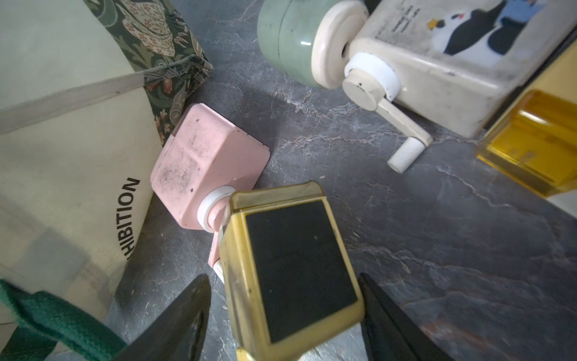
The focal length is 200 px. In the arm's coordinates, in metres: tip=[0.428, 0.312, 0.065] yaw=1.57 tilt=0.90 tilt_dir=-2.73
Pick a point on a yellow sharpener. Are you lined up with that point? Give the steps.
Yellow sharpener: pixel (299, 250)
Where the gripper would land if lowered straight down: (285, 291)
Error right in the picture ≈ 0.014 m
Error up in the picture ≈ 0.017 m
Picture right, in the arm's axes = (cos(yaw), sin(yaw)) = (cos(1.57), sin(1.57)) = (0.001, 1.000)
Picture up, in the arm's axes = (-sin(yaw), cos(yaw)) = (-1.000, 0.001)
Move = error right × picture right + error up × picture up = 0.014 × (0.001, 1.000) + 0.017 × (-1.000, 0.001) = (-0.017, 0.014) m
Target = tip + move = (0.428, 0.312) + (-0.017, 0.014) = (0.411, 0.326) m
Distance to move = √((-0.017)² + 0.014²) = 0.022 m
Lined up (within 0.02 m)? 0.022 ≥ 0.02, so no
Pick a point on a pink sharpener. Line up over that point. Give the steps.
Pink sharpener: pixel (203, 166)
Where the gripper would land if lowered straight down: (285, 291)
Error right in the picture ≈ -0.059 m
Error up in the picture ≈ 0.067 m
Picture right, in the arm's axes = (cos(yaw), sin(yaw)) = (cos(1.57), sin(1.57)) = (0.001, 1.000)
Picture up, in the arm's axes = (-sin(yaw), cos(yaw)) = (-1.000, 0.001)
Move = error right × picture right + error up × picture up = -0.059 × (0.001, 1.000) + 0.067 × (-1.000, 0.001) = (-0.067, -0.059) m
Target = tip + move = (0.428, 0.312) + (-0.067, -0.059) = (0.361, 0.253) m
Distance to move = √((-0.067)² + (-0.059)²) = 0.089 m
Lined up before the move (within 0.02 m)? 0.089 ≥ 0.02, so no
